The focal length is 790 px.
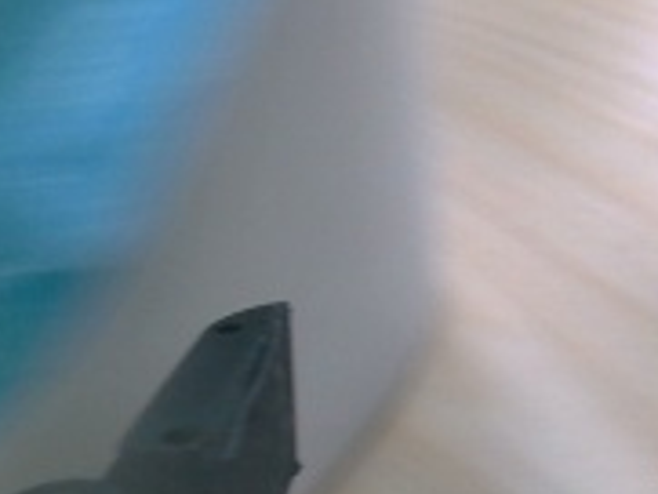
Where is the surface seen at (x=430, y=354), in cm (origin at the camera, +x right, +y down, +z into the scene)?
(2.8, 2.9, 20.9)

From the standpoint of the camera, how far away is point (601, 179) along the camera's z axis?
24.3 cm

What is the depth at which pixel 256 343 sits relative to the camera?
0.093 metres

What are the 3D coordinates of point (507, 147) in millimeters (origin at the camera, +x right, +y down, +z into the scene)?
(60, -33, 263)

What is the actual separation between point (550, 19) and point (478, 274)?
0.139 metres

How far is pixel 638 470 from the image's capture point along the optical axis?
0.173m

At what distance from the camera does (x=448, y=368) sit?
0.671 feet

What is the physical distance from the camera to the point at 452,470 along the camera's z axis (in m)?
0.183

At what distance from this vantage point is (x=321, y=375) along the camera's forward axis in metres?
0.178

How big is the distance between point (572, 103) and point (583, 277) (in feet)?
0.271

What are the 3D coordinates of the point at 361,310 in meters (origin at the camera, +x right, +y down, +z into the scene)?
(0.008, 0.015, 0.184)

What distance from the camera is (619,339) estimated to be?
199mm

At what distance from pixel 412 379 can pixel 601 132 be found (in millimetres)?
114

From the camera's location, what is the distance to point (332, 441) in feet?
0.611

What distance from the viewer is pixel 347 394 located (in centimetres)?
18.6
